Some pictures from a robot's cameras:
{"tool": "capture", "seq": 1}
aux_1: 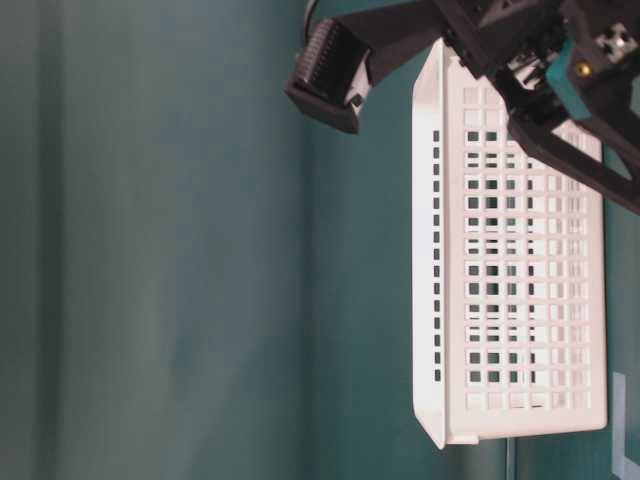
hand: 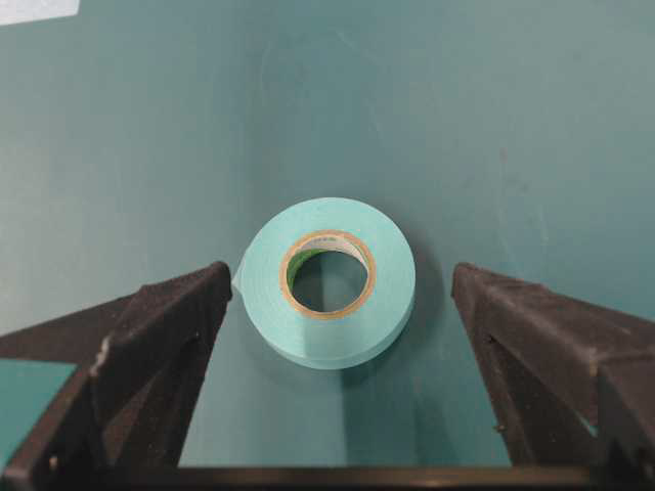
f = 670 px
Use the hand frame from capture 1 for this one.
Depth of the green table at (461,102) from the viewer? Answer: Looks like 23.4 cm.
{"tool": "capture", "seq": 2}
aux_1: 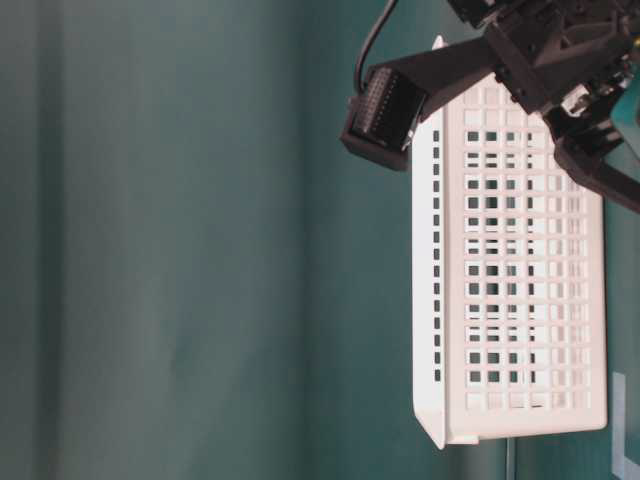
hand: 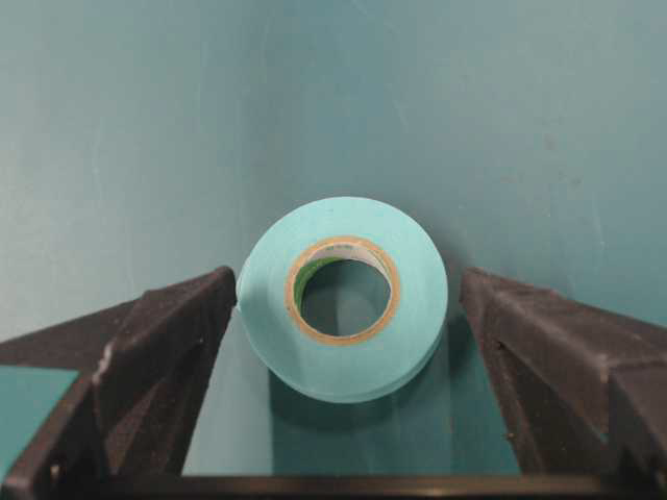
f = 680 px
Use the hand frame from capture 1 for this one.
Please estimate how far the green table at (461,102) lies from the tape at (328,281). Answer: Around 8.1 cm.
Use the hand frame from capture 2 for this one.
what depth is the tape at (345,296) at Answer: I'd estimate 18.2 cm.
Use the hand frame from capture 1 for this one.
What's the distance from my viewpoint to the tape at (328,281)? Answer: Roughly 21.2 cm.
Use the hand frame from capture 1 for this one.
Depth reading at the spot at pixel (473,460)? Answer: I'd estimate 18.5 cm.
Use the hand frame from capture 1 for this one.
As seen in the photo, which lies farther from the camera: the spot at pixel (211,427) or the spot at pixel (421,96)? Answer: The spot at pixel (421,96), by depth.
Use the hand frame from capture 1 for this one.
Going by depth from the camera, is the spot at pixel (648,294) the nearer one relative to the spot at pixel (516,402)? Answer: No.
